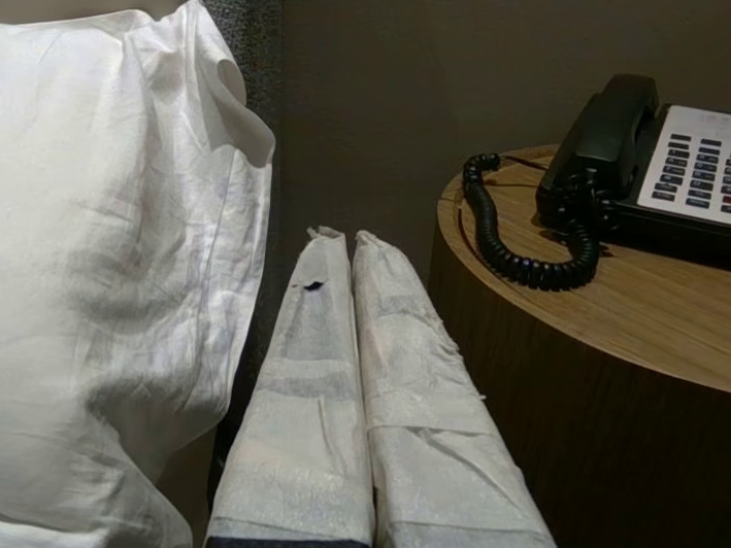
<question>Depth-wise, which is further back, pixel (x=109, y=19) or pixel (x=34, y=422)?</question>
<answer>pixel (x=109, y=19)</answer>
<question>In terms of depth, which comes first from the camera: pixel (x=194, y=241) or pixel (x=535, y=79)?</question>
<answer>pixel (x=194, y=241)</answer>
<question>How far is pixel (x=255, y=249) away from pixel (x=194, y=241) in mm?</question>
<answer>43</answer>
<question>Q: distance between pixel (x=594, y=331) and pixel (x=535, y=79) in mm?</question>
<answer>425</answer>
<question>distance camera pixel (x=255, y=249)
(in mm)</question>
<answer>461</answer>
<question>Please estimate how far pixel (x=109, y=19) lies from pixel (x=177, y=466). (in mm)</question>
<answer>359</answer>
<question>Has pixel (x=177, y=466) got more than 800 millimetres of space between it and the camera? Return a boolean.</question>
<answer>false</answer>
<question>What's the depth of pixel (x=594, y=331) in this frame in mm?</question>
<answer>408</answer>
